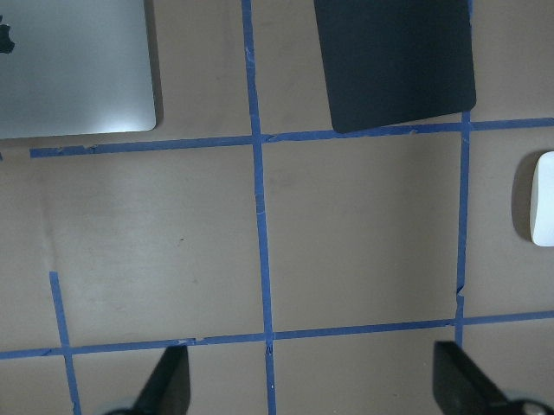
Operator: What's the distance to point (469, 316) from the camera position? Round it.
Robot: ~0.50 m
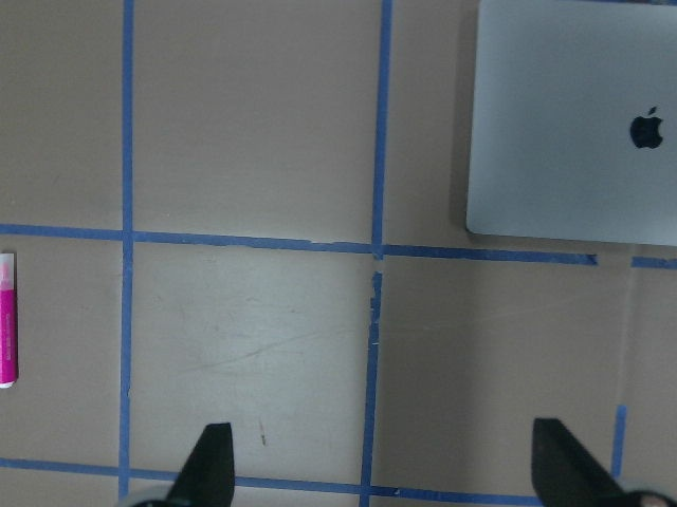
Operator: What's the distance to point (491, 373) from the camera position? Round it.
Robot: ~0.47 m
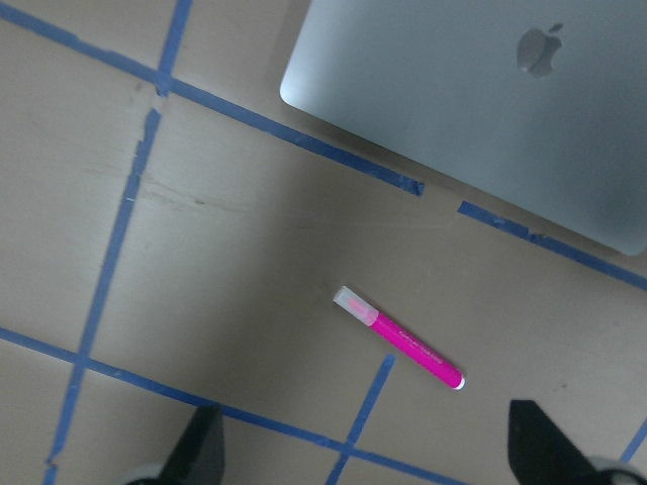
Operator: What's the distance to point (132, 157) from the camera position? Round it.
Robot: ~0.35 m
